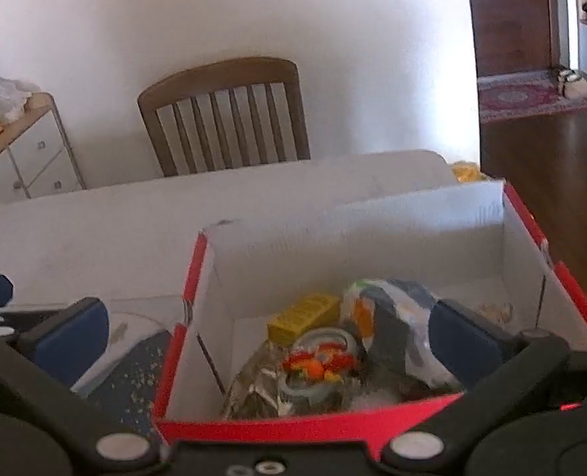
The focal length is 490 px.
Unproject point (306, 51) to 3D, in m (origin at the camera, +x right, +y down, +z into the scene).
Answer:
(0.039, -0.521, 1.324)

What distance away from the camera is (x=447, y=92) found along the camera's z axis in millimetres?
1385

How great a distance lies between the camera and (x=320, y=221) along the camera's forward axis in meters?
0.44

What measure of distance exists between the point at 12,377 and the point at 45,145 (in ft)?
4.84

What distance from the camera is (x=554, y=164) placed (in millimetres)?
2035

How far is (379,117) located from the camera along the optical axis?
1432 mm

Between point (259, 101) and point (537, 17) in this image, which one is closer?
point (259, 101)

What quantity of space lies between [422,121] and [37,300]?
47.32 inches

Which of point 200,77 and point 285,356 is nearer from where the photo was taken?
point 285,356

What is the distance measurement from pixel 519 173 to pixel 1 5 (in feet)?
6.95

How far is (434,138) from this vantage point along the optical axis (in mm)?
1468

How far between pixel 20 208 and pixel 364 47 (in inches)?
38.91

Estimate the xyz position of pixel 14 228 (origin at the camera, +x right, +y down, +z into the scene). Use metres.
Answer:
(-0.478, -0.007, 0.761)

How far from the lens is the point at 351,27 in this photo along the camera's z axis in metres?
1.28

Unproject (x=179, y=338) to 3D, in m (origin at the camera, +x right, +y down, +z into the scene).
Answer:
(-0.078, 0.071, 0.337)

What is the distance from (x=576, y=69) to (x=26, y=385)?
3.32 meters

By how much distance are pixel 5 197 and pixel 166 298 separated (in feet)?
2.78

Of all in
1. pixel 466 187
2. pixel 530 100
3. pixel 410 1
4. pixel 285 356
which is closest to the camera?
pixel 285 356

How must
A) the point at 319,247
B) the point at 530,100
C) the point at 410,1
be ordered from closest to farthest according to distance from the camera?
the point at 319,247 < the point at 410,1 < the point at 530,100

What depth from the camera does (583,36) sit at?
2.45 metres

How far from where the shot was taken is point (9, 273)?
0.65 m

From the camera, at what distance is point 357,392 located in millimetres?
360

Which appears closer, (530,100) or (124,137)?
(124,137)
